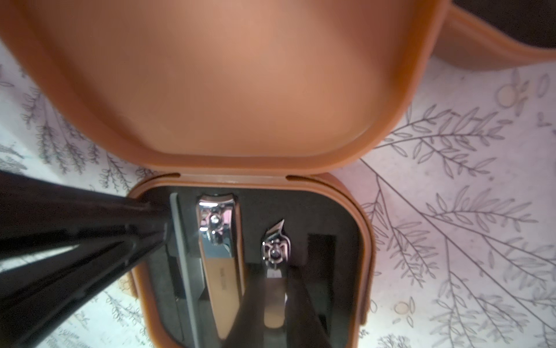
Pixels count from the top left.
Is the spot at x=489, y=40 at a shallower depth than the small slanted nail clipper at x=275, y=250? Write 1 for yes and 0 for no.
1

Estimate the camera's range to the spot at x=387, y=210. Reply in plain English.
Roughly 3.5 inches from the viewpoint.

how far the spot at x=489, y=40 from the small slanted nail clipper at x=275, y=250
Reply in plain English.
Roughly 3.6 inches in a straight line.

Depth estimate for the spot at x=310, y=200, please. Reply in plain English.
3.0 inches or so.

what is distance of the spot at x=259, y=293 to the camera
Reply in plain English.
About 3.1 inches.

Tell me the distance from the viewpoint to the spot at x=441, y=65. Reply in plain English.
The camera is 2.9 inches from the spot at x=441, y=65.

